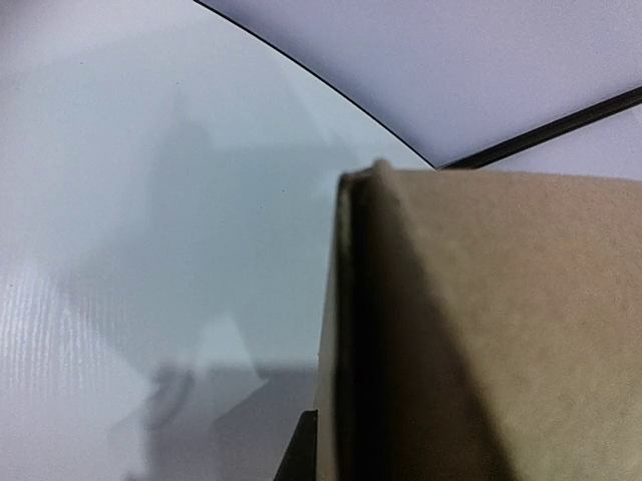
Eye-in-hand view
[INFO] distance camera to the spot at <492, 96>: 598 mm
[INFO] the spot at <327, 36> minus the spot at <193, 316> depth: 217 mm
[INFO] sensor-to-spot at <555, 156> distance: 672 mm
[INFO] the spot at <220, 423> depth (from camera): 241 mm
